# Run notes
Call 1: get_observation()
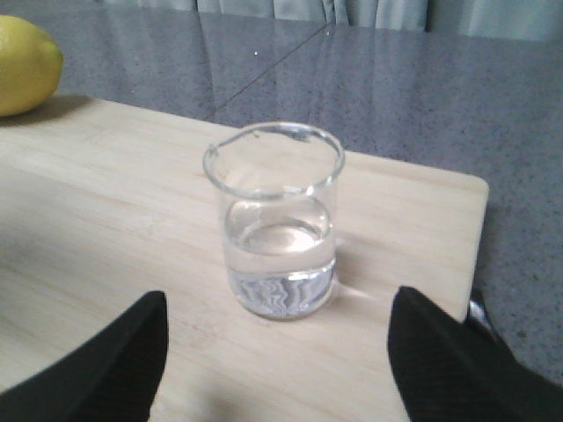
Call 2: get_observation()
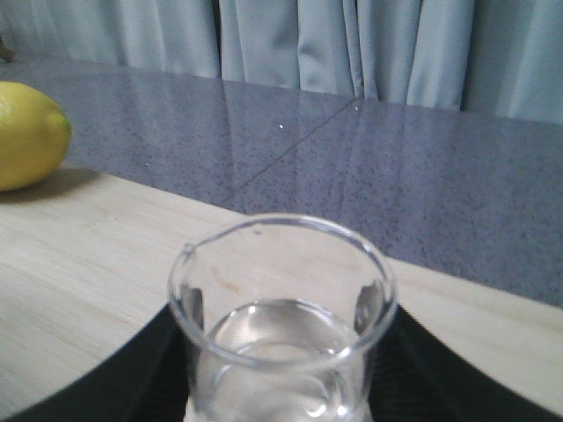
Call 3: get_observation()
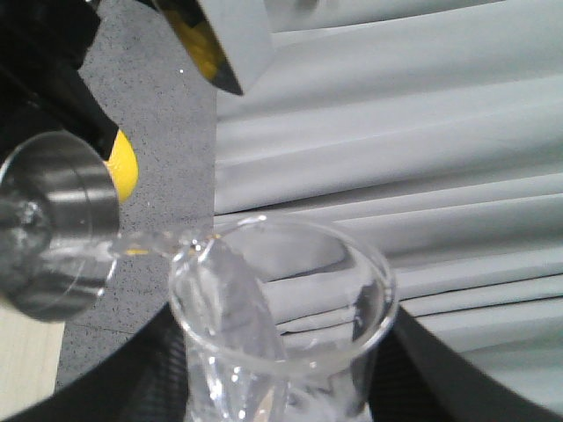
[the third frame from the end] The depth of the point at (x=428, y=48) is 47.2 cm.
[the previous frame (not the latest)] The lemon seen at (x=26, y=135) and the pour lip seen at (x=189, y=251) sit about 20.1 cm from each other.
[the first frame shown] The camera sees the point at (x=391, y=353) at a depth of 11.1 cm.
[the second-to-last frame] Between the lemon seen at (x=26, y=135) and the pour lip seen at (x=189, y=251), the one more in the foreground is the pour lip.
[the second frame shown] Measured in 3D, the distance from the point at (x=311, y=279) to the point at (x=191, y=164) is 26.3 cm.
